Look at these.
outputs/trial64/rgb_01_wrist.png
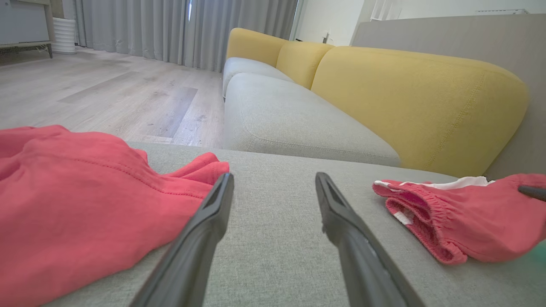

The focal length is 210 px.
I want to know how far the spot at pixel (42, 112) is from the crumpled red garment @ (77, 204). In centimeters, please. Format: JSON {"value_cm": 141.4}
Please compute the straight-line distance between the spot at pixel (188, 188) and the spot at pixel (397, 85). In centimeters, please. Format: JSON {"value_cm": 89.0}
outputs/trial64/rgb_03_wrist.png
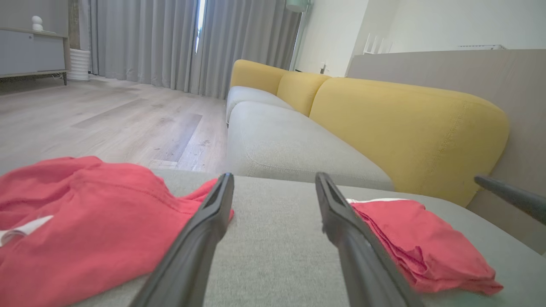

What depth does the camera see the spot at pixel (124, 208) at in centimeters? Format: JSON {"value_cm": 18.4}
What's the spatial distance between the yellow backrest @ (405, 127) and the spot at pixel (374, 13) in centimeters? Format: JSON {"value_cm": 140.2}
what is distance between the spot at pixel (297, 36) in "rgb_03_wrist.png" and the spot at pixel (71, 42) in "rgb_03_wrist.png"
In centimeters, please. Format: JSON {"value_cm": 290.4}
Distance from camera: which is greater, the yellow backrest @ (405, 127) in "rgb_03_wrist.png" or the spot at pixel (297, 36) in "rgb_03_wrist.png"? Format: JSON {"value": "spot at pixel (297, 36) in \"rgb_03_wrist.png\""}
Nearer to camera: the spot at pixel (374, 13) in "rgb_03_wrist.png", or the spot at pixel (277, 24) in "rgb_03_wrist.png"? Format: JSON {"value": "spot at pixel (374, 13) in \"rgb_03_wrist.png\""}
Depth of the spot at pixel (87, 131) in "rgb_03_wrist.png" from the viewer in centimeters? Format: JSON {"value_cm": 124.9}
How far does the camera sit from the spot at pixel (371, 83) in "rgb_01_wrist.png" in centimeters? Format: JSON {"value_cm": 94.7}
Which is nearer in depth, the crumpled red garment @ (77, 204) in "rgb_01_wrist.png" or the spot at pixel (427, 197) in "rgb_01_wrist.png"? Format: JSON {"value": "crumpled red garment @ (77, 204) in \"rgb_01_wrist.png\""}
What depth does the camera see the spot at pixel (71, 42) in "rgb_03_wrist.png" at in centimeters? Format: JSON {"value_cm": 220.1}
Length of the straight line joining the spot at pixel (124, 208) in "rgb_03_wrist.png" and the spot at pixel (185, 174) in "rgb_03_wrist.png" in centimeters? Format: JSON {"value_cm": 18.6}
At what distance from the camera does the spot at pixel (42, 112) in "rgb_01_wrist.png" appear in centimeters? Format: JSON {"value_cm": 101.5}
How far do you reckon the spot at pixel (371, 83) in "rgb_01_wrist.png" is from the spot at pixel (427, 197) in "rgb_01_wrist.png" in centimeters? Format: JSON {"value_cm": 86.6}
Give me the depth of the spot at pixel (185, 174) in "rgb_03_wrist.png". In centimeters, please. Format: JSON {"value_cm": 36.7}
